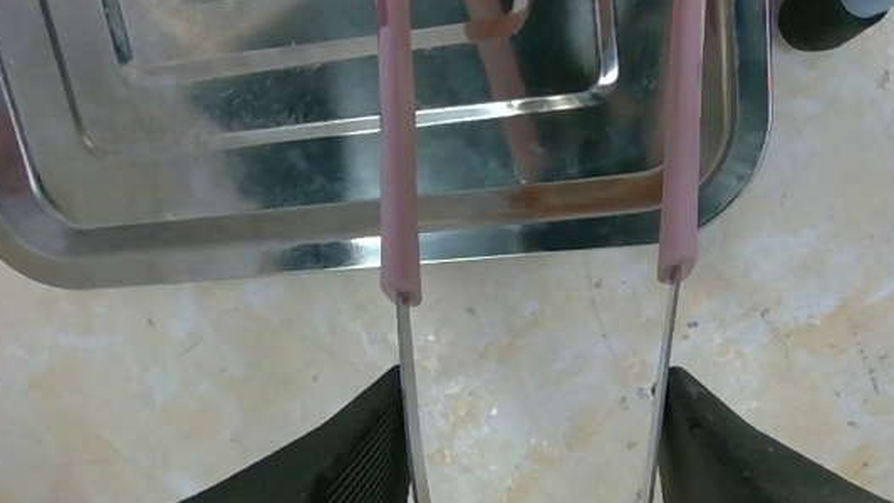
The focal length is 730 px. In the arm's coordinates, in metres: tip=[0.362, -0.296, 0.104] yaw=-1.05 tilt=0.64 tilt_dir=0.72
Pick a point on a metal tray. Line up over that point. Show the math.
Metal tray: at (14, 208)
Where the gripper would land: (574, 290)
Gap right in the picture ~ -0.188 m
Gap up in the picture ~ 0.022 m
Picture right, in the arm's axes = (cos(yaw), sin(yaw)) = (cos(-1.05), sin(-1.05)) = (0.498, -0.867)
Picture up, in the arm's axes = (-sin(yaw), cos(yaw)) = (0.867, 0.498)
Move = gap right * picture right + gap up * picture up = -0.188 * (0.498, -0.867) + 0.022 * (0.867, 0.498) = (-0.075, 0.174) m
Goal = tip + move = (0.362, -0.296) + (-0.075, 0.174) = (0.287, -0.122) m
Distance to move = sqrt((-0.075)**2 + 0.174**2) = 0.189 m
Already lined up (within 0.02 m)? 0.189 >= 0.02, so no
